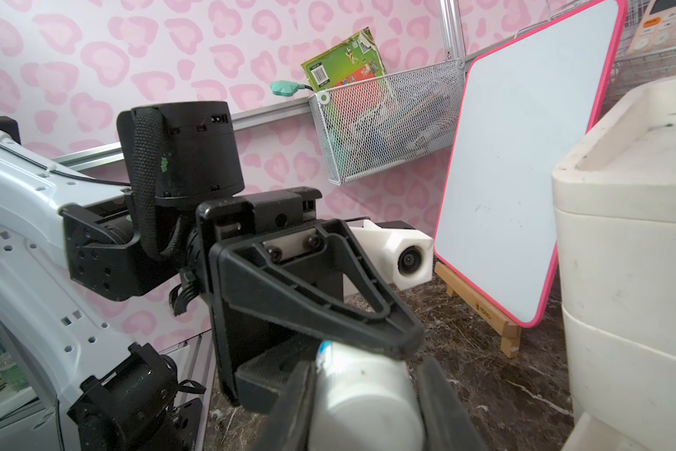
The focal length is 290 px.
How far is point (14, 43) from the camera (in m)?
0.49
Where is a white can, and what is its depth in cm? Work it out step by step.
Position in the image: (367, 428)
Edges: (314, 406), (420, 416)
Apparent size = sqrt((420 - 314)**2 + (416 - 406)**2) = 106 px
Physical size ~ 2.8 cm
Distance = focal length * physical size / apparent size = 290 * 2.8 / 106 = 7.7 cm
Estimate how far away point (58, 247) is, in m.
0.21
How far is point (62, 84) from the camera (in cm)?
51.8
